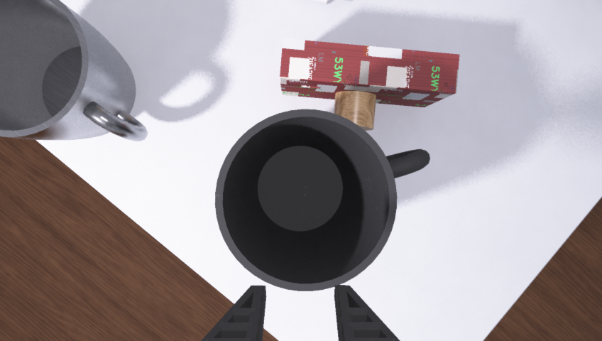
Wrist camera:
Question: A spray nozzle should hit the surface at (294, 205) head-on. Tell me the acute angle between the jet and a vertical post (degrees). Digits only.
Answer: 0

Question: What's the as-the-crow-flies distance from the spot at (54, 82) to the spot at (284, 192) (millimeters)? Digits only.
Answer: 190

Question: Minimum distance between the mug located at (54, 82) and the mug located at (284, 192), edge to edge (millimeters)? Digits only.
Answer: 68

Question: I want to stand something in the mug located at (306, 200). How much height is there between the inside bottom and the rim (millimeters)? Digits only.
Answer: 110

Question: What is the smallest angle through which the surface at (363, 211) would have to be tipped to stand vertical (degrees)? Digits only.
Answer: 4

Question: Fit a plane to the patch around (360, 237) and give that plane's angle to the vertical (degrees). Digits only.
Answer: 2

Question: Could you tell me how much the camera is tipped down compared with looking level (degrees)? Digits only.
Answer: 88

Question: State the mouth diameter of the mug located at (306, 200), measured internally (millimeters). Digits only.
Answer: 79

